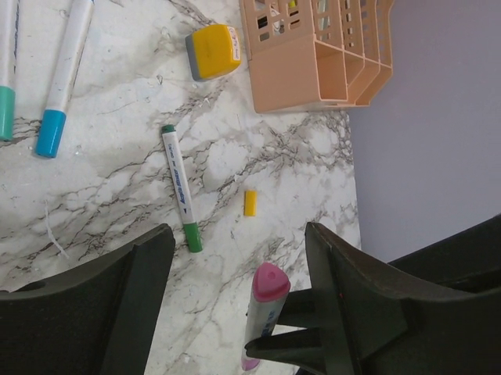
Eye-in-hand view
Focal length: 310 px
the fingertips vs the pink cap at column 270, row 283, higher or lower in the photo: higher
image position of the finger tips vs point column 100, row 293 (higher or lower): higher
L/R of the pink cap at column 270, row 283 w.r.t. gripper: right
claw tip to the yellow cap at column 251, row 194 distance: 21.6cm
